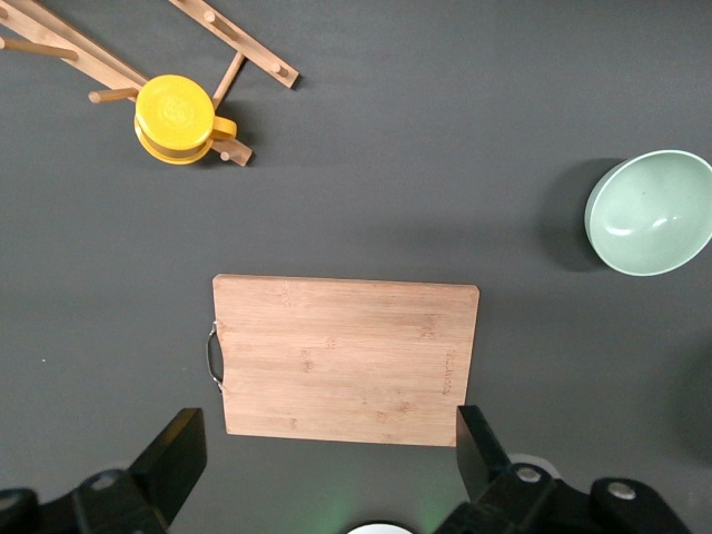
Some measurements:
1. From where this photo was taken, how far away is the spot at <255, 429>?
About 61.0 centimeters
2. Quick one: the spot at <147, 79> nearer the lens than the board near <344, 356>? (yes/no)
Yes
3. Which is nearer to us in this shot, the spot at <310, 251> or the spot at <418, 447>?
The spot at <310, 251>
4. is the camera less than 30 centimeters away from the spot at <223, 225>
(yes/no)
No
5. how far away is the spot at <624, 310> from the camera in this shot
About 54.3 centimeters
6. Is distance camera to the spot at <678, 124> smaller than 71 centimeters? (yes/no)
Yes
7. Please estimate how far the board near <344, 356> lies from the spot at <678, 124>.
About 47.0 centimeters
